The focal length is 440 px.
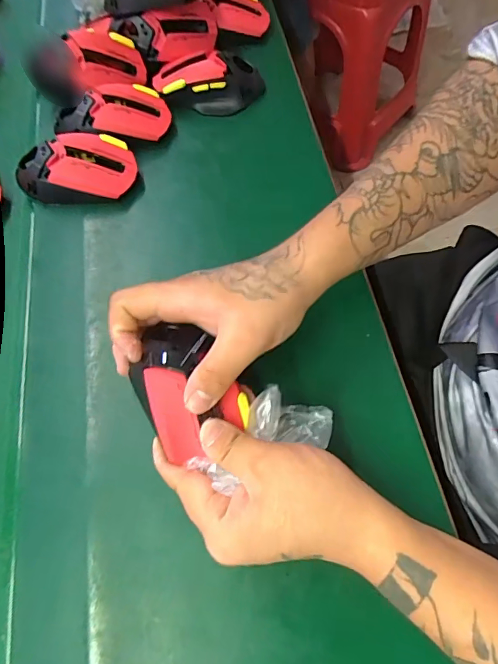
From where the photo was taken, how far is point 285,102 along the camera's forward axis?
49.9cm

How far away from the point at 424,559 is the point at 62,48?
543 mm

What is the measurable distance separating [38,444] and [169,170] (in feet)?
0.938

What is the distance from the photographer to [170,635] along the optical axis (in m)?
0.278

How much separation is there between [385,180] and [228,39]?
327 millimetres

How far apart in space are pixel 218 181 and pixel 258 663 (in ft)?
1.308

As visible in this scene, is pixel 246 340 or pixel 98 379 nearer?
pixel 246 340

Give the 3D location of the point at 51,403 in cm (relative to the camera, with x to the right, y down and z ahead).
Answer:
(-15.7, 5.7, 34.9)

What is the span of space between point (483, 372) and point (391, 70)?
1.404m

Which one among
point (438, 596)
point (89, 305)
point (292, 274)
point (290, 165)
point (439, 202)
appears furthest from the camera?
point (290, 165)

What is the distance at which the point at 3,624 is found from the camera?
294 mm

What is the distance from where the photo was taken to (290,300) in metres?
0.283

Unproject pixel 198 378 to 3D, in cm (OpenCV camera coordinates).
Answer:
(-3.2, 3.0, 28.0)

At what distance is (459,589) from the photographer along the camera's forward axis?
9.27 inches

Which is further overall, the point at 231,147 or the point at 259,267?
the point at 231,147

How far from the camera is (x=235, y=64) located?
1.547ft

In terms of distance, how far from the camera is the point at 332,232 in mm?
299

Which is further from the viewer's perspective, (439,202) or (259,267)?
(439,202)

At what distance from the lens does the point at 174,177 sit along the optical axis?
0.446 m

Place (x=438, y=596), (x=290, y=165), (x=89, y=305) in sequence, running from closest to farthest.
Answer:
(x=438, y=596)
(x=89, y=305)
(x=290, y=165)

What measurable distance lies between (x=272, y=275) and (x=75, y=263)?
209 millimetres

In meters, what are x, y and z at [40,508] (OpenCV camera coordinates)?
(-0.150, 0.127, 0.317)

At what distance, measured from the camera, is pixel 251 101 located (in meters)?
0.487
